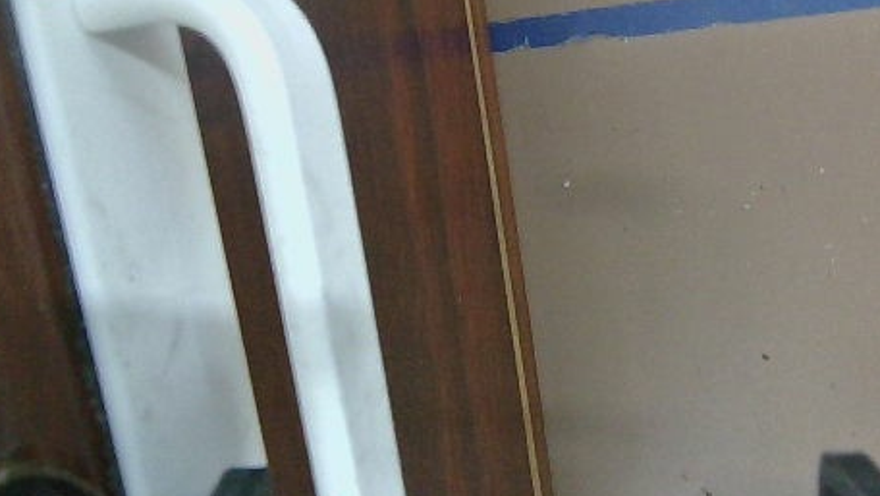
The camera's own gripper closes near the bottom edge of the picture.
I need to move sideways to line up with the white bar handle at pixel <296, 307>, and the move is 3.6 cm left.
